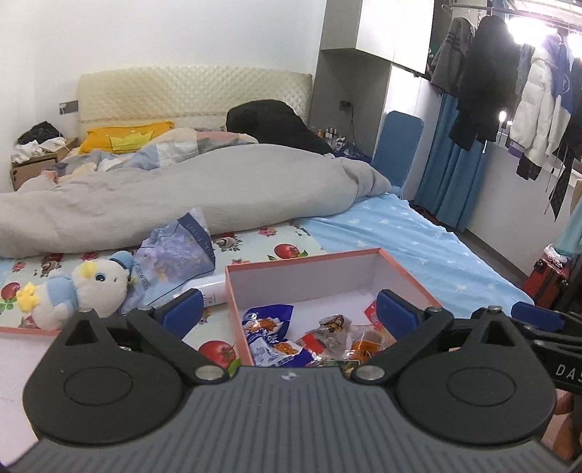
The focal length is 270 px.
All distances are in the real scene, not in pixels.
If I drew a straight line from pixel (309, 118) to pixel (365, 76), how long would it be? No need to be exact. Around 61 cm.
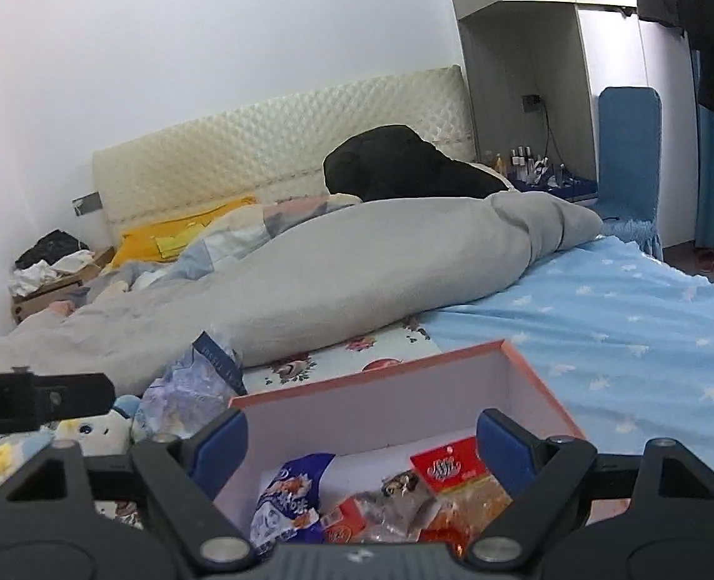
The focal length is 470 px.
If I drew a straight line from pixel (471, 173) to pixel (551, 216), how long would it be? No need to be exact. Around 42 cm.
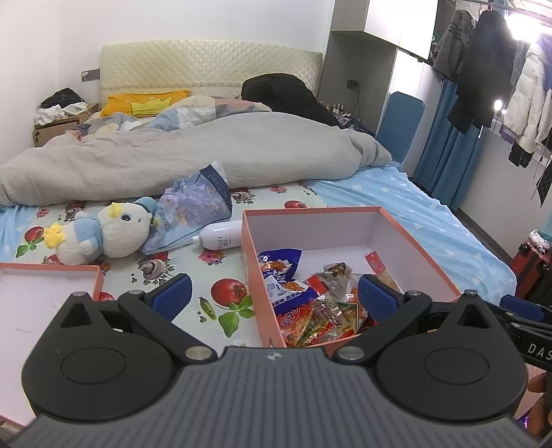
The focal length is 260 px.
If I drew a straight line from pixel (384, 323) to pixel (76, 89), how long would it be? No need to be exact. Around 243 cm.
